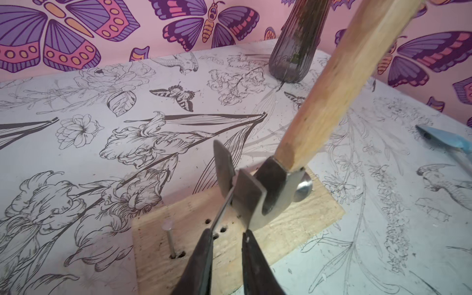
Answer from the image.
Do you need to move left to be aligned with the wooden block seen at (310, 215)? no
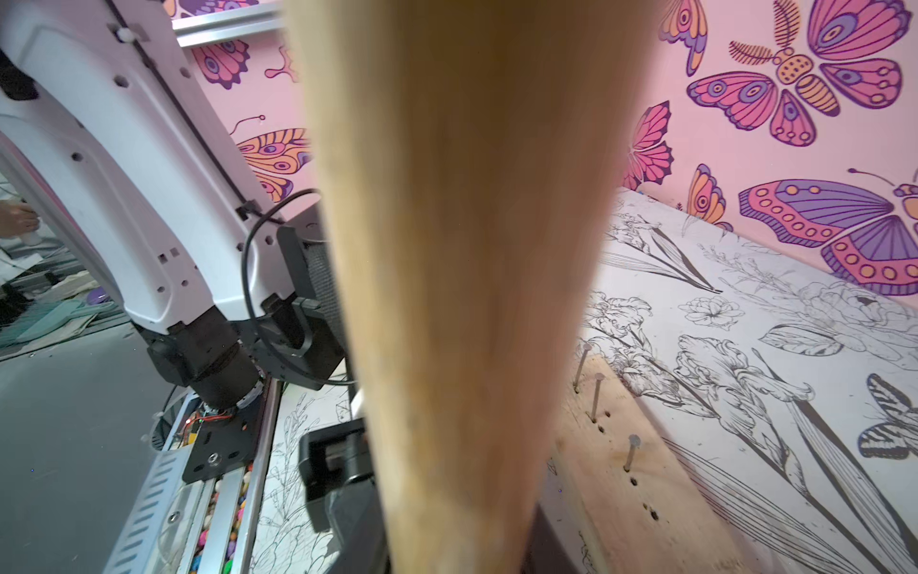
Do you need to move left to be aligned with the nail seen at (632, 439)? no
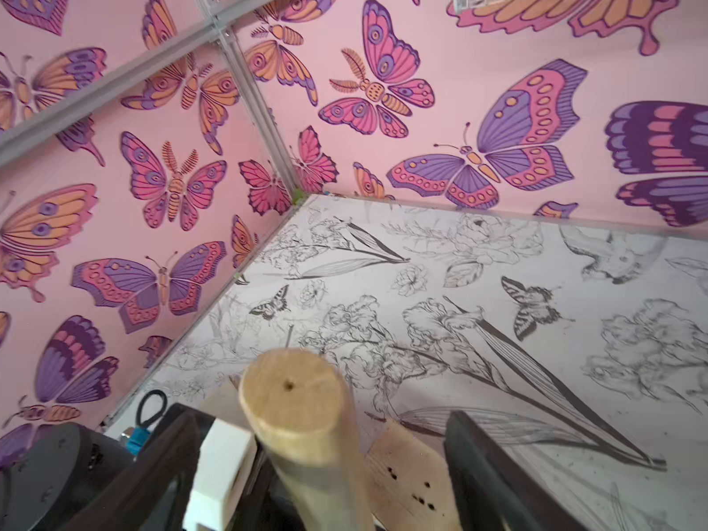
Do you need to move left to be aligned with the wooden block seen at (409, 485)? no
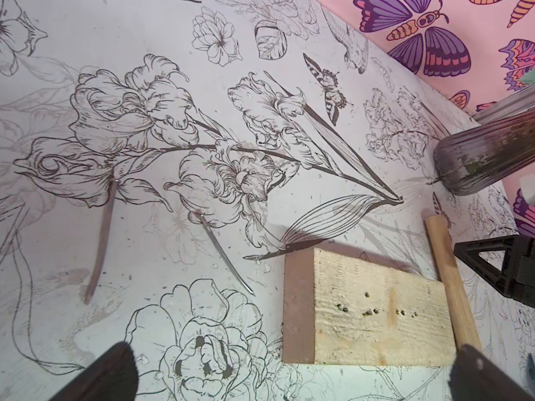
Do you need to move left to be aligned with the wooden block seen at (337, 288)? no
